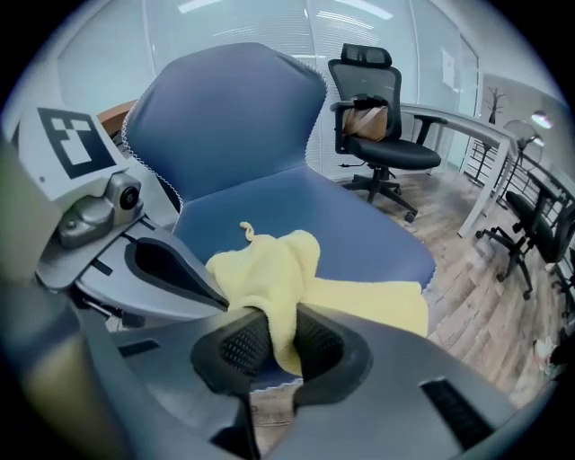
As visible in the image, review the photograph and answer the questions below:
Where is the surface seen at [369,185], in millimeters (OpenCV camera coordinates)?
(548, -336, 807)

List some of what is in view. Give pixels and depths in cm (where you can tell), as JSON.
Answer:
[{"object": "seat", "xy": [350, 224], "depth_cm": 18.3}, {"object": "black office chair", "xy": [377, 136], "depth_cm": 61.9}, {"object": "cloth", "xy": [269, 269]}]

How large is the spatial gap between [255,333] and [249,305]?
2.5 centimetres

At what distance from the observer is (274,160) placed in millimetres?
318

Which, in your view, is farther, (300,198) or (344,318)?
(300,198)

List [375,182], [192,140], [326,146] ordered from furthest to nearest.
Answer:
1. [326,146]
2. [375,182]
3. [192,140]

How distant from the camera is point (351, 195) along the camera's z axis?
236 millimetres

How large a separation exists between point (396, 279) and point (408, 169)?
0.668 m

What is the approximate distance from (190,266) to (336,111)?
0.820 meters

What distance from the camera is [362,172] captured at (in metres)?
1.135

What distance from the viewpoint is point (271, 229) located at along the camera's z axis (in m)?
0.196

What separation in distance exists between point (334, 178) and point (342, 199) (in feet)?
3.513

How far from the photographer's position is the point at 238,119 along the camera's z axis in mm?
236

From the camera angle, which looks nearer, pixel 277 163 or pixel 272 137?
pixel 272 137

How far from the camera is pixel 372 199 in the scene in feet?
2.467

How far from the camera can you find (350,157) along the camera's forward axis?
1020mm

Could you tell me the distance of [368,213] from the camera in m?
0.195

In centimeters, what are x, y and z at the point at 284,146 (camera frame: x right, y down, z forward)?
(-1.0, -22.2, 30.5)
